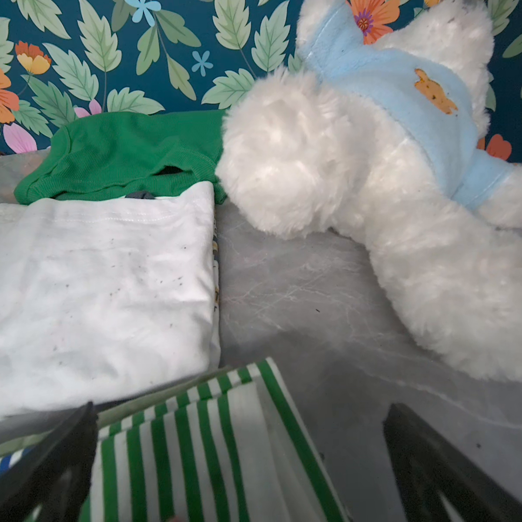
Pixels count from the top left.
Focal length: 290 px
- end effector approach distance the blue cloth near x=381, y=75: 15.5 cm
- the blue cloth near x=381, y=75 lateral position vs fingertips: Right: 9.6 cm
